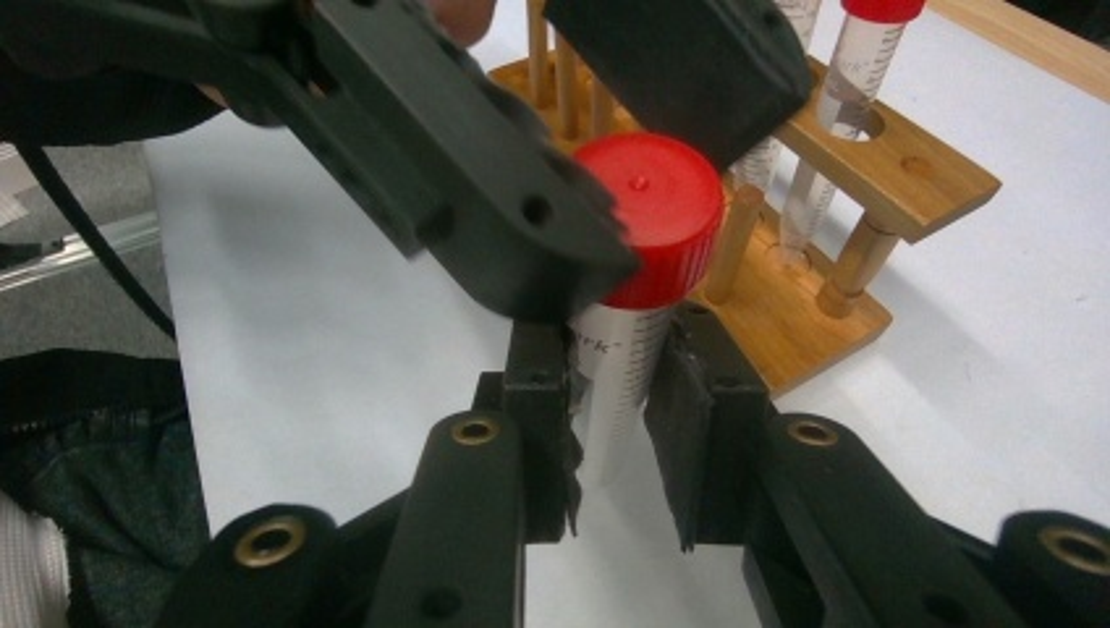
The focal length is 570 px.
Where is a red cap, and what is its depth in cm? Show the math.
Pixel: (661, 179)
Edges: (642, 135), (674, 301)
Apparent span = √((674 − 642)² + (301 − 135)²) = 169 px
Physical span ≈ 2.2 cm
Distance = focal length × physical span / apparent span = 570 × 2.2 / 169 = 7.4 cm
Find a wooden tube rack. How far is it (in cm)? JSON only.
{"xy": [799, 315], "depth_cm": 22.8}
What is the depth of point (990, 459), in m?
0.209
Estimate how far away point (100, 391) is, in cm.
29.5
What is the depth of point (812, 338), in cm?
22.2
